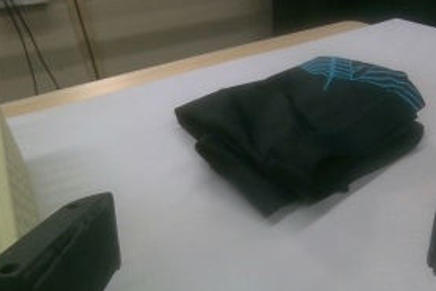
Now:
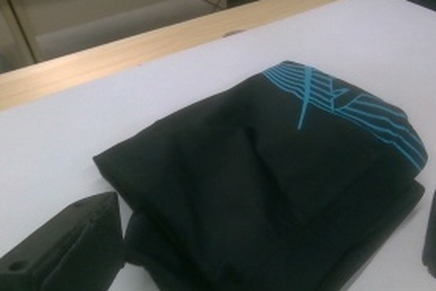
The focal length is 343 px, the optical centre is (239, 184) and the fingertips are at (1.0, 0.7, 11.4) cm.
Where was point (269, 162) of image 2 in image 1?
[303, 110]
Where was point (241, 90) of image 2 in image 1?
[282, 76]
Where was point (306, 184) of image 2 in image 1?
[329, 119]
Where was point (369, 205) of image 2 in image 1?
[376, 129]
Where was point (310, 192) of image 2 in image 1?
[332, 122]
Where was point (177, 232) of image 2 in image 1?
[235, 138]
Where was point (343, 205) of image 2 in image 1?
[356, 128]
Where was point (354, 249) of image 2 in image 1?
[365, 157]
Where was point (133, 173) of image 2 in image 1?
[204, 113]
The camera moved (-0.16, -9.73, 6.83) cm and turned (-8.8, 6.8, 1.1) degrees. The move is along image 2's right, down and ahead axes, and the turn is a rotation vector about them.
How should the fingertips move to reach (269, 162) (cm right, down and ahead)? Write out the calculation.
Match in image 1: (303, 110)
Lens distortion: small
Corrected for the turn = (303, 110) rotated by (8.8, -6.8, -1.1) degrees = (262, 53)
Disparity in y = 53 − 162 = -109 px
Pixels from centre = 53 − 184 = -131 px
Depth = (focal length × move down − pixels from centre × move ahead) / disparity = (343 × (-9.73) − (-131) × 6.83) / (-109) = (-3337.39 − (-894.73)) / (-109) = -2442.66 / (-109) = 22.4 cm
Right of the camera = (x − centre x) × depth / focal length = (269 − 239) × 22.4 / 343 = 2.0 cm
Down from the camera = (y − centre y) × depth / focal length = (162 − 184) × 22.4 / 343 = -1.4 cm
From the fingertips = (right, down, depth) − fingertips = (2.0, -1.4, 22.4) − (1.0, 0.7, 11.4) = (1.0, -2.1, 11.0) cm
Between the fingers? no
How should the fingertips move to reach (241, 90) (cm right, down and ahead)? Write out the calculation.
Match in image 1: (282, 76)
Lens distortion: small
Corrected for the turn = (282, 76) rotated by (8.8, -6.8, -1.1) degrees = (240, 15)
Disparity in y = 15 − 90 = -75 px
Pixels from centre = 15 − 184 = -169 px
Depth = (focal length × move down − pixels from centre × move ahead) / disparity = (343 × (-9.73) − (-169) × 6.83) / (-75) = (-3337.39 − (-1154.27)) / (-75) = -2183.12 / (-75) = 29.1 cm
Right of the camera = (x − centre x) × depth / focal length = (241 − 239) × 29.1 / 343 = 0.2 cm
Down from the camera = (y − centre y) × depth / focal length = (90 − 184) × 29.1 / 343 = -8.0 cm
From the fingertips = (right, down, depth) − fingertips = (0.2, -8.0, 29.1) − (1.0, 0.7, 11.4) = (-0.8, -8.7, 17.7) cm
Between the fingers? no
